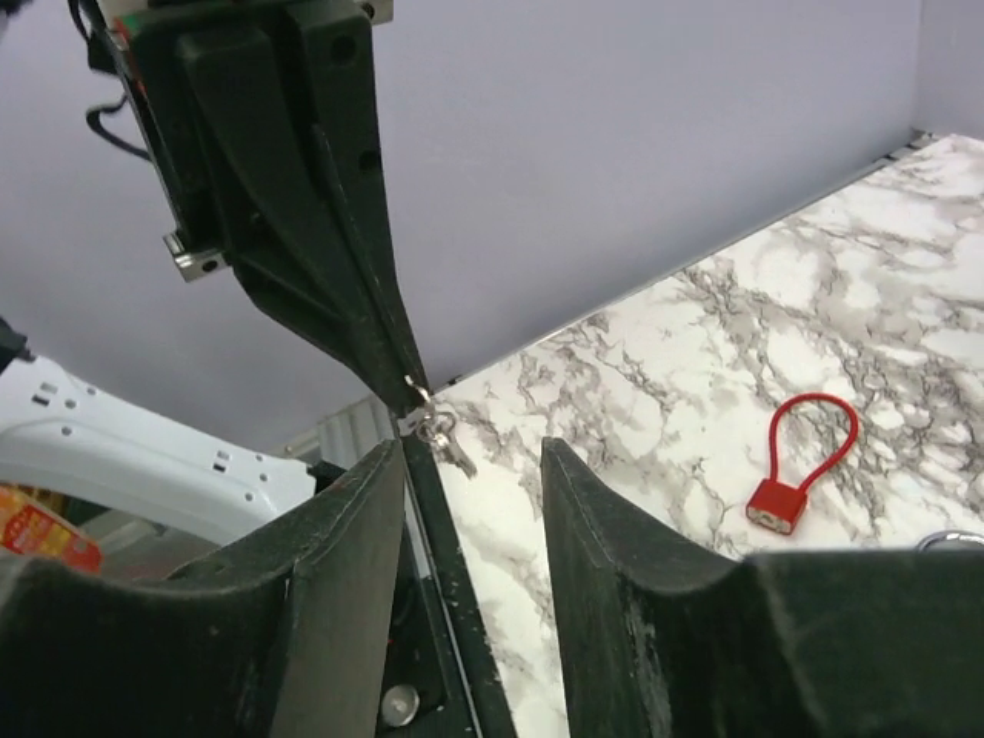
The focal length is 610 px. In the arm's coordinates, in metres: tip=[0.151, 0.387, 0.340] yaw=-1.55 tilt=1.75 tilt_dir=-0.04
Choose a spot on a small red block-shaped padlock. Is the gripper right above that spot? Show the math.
Small red block-shaped padlock: at (777, 503)
Going straight down, the gripper lands: below the image
Offset right in the image ≈ 0.117 m
Offset up in the image ≈ 0.176 m
Image right, in the arm's axes = (cos(yaw), sin(yaw)) = (cos(-1.55), sin(-1.55)) = (0.021, -1.000)
Image up, in the arm's axes = (-sin(yaw), cos(yaw)) = (1.000, 0.021)
Move = offset right * image right + offset up * image up = 0.117 * (0.021, -1.000) + 0.176 * (1.000, 0.021) = (0.178, -0.113) m
New position = tip + move = (0.151, 0.387) + (0.178, -0.113) = (0.329, 0.274) m
Distance to move = sqrt(0.178^2 + (-0.113)^2) = 0.211 m
Lined up (within 0.02 m)? 0.211 >= 0.02, so no
